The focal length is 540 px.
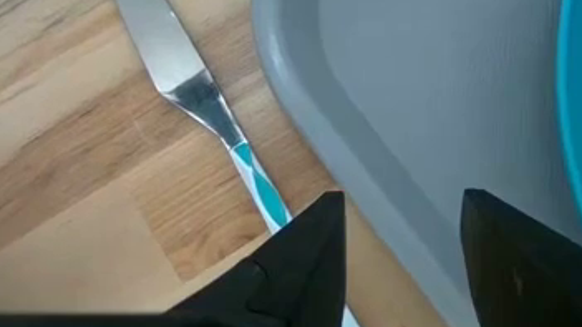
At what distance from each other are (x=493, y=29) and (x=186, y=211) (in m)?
0.129

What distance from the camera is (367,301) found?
0.190 m

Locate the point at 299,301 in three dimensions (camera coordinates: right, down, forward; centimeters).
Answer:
(0.1, 1.6, 6.5)

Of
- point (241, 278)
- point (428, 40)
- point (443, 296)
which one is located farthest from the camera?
point (428, 40)

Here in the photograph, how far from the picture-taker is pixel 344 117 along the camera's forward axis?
0.597ft

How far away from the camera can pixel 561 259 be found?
72 millimetres

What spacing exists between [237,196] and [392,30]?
0.081 metres

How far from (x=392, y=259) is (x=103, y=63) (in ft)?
0.413

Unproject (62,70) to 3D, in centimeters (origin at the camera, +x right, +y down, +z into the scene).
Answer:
(-8.2, -3.4, 20.4)

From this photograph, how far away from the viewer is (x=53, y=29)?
20.5cm

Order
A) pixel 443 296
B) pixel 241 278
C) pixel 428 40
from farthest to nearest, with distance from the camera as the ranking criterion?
pixel 428 40, pixel 443 296, pixel 241 278

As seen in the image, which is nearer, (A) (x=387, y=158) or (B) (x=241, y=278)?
(B) (x=241, y=278)

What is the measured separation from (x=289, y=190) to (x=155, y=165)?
0.049m

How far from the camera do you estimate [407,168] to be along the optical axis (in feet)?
0.616

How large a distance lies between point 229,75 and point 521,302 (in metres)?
0.145

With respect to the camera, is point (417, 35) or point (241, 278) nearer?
point (241, 278)

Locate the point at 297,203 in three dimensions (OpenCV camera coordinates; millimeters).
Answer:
(3, 14, 194)

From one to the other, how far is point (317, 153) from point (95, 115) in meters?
0.084

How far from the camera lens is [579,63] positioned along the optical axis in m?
0.159

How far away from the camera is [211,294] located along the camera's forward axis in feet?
0.226

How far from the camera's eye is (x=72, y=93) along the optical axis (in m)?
0.204

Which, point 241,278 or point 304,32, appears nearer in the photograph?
point 241,278

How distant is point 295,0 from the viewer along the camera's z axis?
7.28 inches
